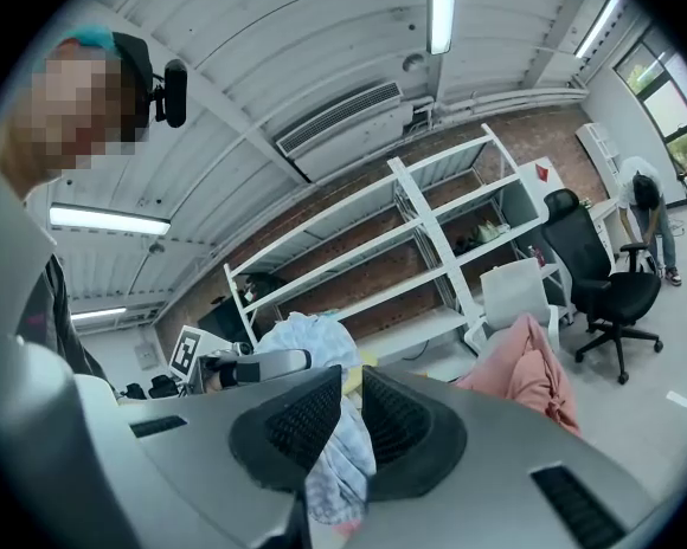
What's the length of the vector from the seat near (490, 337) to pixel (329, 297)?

Around 1.72 m.

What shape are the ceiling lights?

They are long, narrow rectangles.

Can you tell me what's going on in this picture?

A gripper holds a piece of patterned fabric in a room with metal shelving, office chairs and a brick wall, with one person close by on the left and another bending over in the background on the right.

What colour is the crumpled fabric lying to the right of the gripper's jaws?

Pink

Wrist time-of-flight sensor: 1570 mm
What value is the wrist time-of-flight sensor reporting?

The wrist time-of-flight sensor reads 1570 mm.

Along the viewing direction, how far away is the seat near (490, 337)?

Around 1.05 m.

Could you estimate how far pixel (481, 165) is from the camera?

Around 1.70 m.

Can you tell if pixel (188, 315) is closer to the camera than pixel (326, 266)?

Nope.

